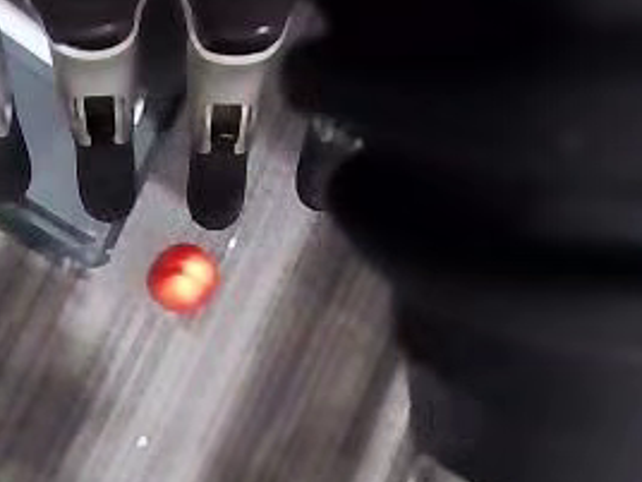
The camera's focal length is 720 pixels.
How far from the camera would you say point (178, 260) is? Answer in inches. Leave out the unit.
24
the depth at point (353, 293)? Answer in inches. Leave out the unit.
30
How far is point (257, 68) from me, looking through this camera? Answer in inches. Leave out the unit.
5
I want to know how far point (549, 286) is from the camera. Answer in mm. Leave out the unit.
68
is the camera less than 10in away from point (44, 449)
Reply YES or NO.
NO
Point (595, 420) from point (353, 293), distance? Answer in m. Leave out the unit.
0.68
